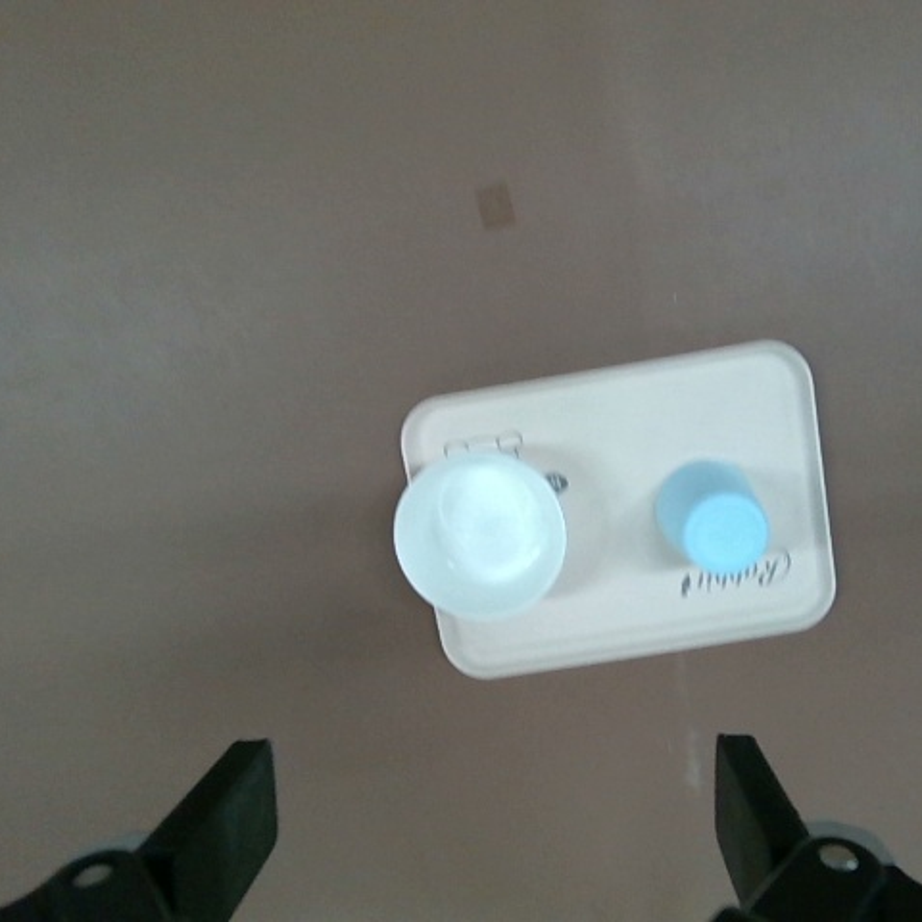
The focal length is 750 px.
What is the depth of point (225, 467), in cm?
57.4
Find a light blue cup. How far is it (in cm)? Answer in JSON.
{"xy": [711, 521], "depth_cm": 47.7}
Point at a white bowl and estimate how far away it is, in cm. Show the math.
Location: (479, 540)
Opposite edges: (394, 535), (565, 535)
Size in pixels = 565 - 394 = 171 px
Actual size ~ 12.0 cm
Depth = focal length * actual size / size in pixels = 750 * 12.0 / 171 = 52.6 cm
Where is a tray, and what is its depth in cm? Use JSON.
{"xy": [771, 404], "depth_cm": 55.2}
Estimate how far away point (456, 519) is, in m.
0.557
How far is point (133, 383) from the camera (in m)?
0.565
